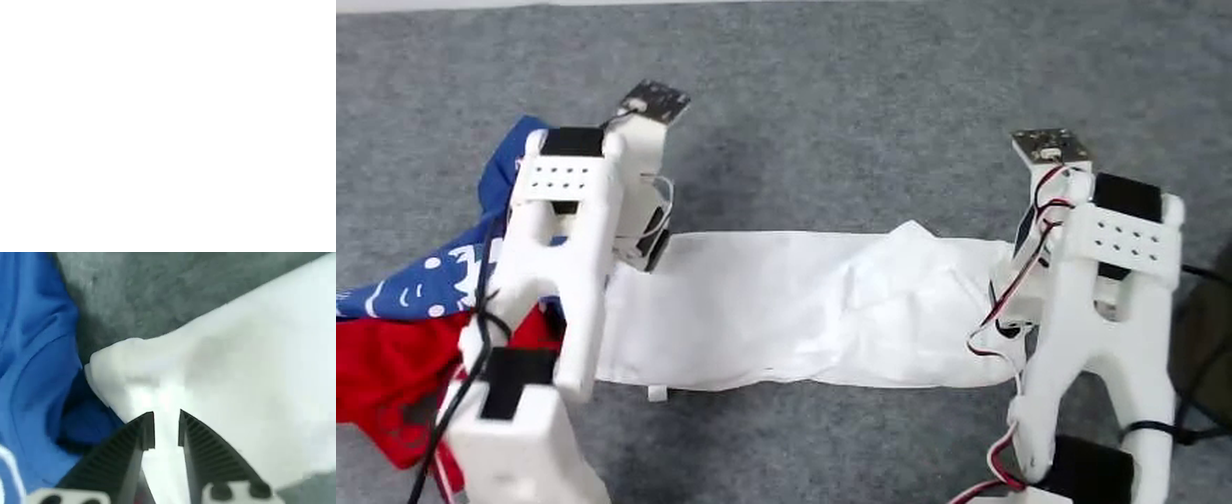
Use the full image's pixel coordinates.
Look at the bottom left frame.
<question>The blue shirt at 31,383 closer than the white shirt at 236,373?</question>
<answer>Yes.</answer>
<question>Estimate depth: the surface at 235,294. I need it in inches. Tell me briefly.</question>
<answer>The surface at 235,294 lies at roughly 5.2 in from the camera.</answer>
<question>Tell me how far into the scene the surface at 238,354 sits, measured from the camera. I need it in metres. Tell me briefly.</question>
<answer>Looking through the camera, the surface at 238,354 is about 0.145 m away.</answer>
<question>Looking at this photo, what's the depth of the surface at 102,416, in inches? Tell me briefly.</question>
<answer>From the viewpoint of this photo, the surface at 102,416 is 5.7 in away.</answer>
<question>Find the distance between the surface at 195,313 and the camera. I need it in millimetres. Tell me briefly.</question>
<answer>The depth of the surface at 195,313 is 136 mm.</answer>
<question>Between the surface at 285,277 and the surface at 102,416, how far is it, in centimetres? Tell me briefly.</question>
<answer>Taking depth into account, the surface at 102,416 and the surface at 285,277 are 13.0 cm apart.</answer>
